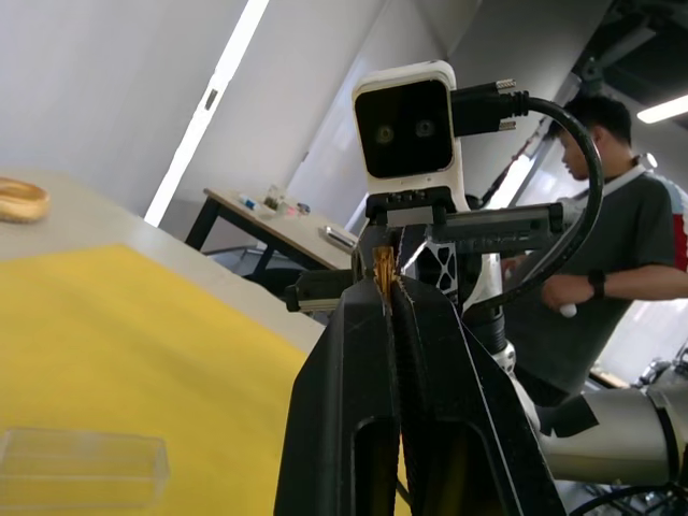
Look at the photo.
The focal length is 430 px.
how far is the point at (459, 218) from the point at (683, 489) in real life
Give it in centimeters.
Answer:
29.2
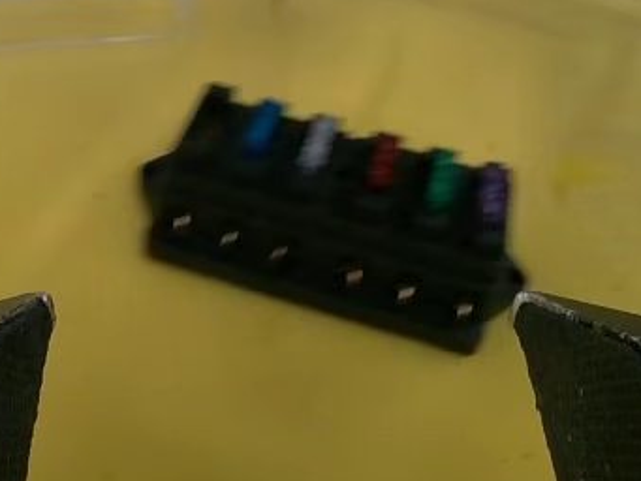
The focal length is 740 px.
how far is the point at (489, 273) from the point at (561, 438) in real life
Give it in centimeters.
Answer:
11.4
